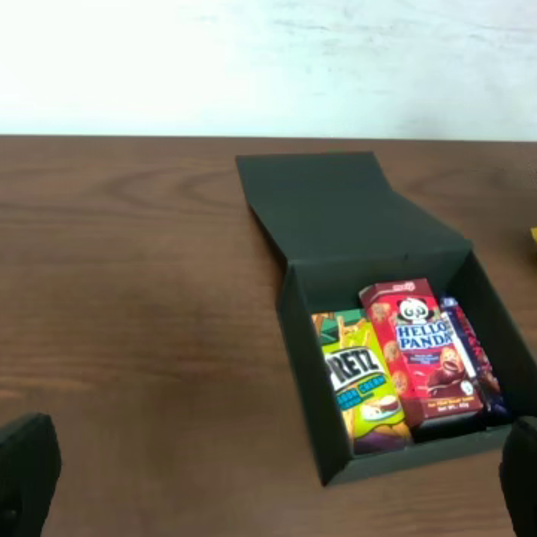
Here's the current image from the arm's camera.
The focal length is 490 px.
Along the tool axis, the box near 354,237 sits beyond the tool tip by 39.4 centimeters.
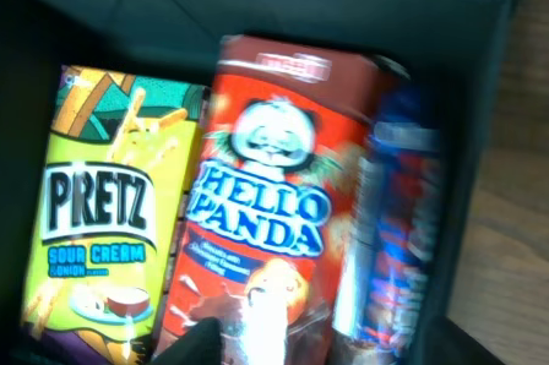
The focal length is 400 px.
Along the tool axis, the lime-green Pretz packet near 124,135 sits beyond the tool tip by 10.7 centimeters.
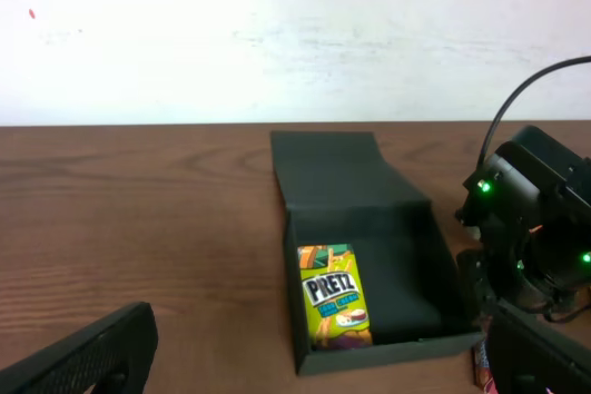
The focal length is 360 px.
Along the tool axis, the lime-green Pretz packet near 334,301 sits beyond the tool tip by 27.9 centimeters.
